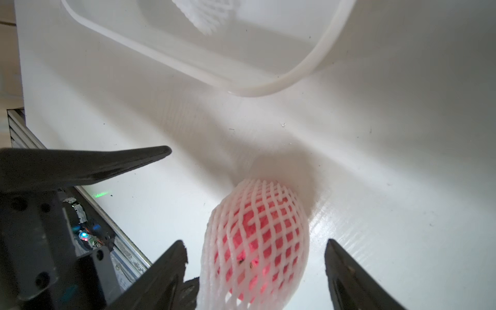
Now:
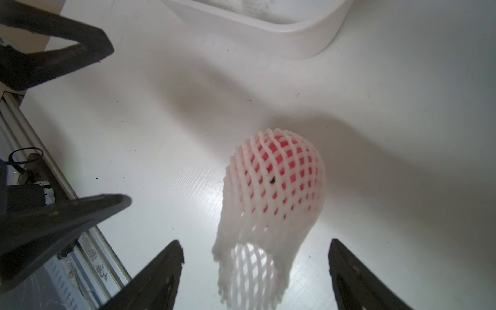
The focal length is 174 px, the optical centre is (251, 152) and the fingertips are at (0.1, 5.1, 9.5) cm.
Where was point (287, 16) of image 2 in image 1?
[261, 24]
